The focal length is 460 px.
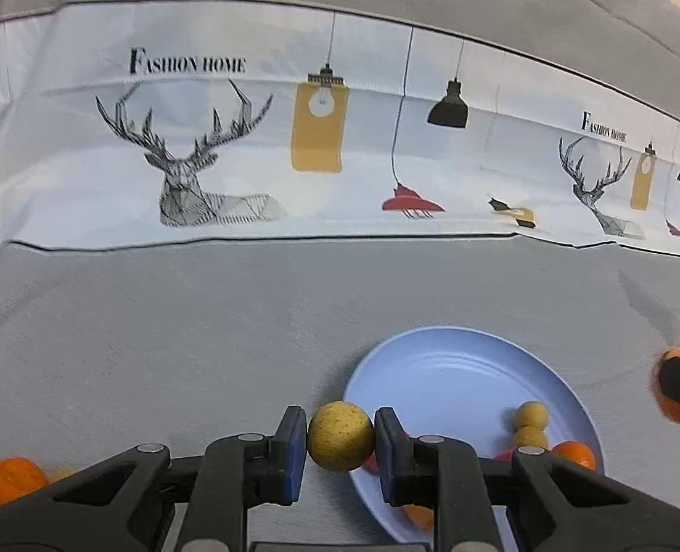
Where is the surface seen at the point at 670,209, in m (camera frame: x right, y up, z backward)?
(0.685, 0.152, -0.768)

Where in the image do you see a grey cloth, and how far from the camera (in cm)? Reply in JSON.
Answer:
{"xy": [140, 339], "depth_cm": 30.4}

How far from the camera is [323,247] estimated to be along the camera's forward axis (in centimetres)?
42.9

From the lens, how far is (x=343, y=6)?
0.45 metres

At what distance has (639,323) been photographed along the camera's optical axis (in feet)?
1.49

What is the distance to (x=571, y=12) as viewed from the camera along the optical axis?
525 millimetres

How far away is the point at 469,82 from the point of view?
54.1 cm

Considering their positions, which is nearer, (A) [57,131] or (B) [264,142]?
(A) [57,131]

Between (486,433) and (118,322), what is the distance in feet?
0.92

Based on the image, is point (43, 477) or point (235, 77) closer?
point (43, 477)

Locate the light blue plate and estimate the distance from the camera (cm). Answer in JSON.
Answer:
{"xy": [454, 376], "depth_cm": 33.6}

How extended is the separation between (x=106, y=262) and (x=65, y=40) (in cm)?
24.4

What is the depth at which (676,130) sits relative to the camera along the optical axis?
70.1 centimetres

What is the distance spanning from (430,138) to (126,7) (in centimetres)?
39.5

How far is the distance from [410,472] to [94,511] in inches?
2.78

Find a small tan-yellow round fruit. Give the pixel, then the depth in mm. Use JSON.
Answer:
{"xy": [340, 435], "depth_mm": 130}

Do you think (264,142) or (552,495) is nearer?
(552,495)

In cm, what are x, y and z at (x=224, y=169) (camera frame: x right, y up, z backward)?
(-12.6, 11.9, -48.5)

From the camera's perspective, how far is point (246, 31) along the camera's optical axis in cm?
43.5

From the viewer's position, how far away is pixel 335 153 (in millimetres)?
537
